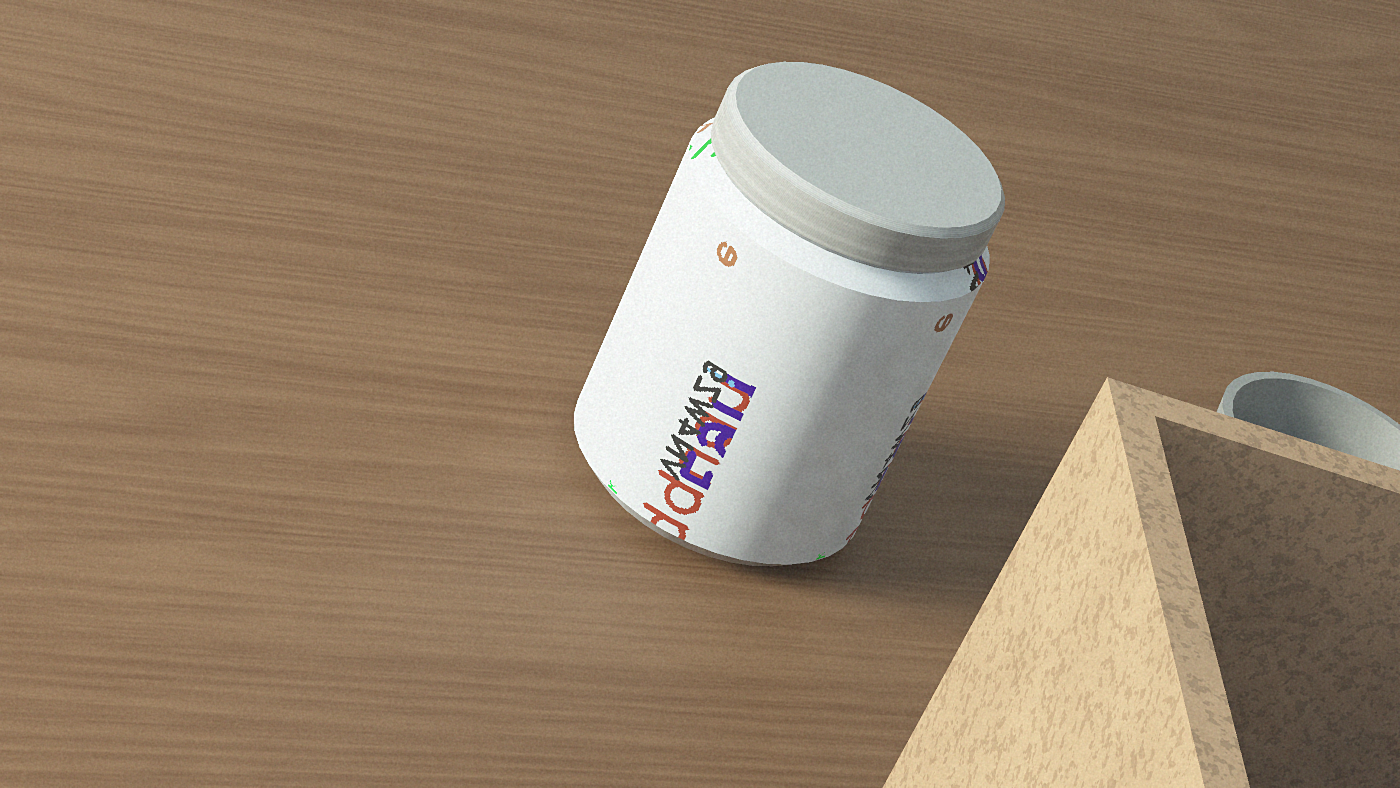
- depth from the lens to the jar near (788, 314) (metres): 0.786
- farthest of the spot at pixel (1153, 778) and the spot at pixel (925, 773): spot at pixel (925, 773)
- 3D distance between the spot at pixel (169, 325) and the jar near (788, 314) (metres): 0.173
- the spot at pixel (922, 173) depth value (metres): 0.802
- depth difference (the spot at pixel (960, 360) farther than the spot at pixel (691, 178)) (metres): 0.175
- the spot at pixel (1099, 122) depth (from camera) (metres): 1.165
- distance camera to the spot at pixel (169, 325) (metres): 0.828
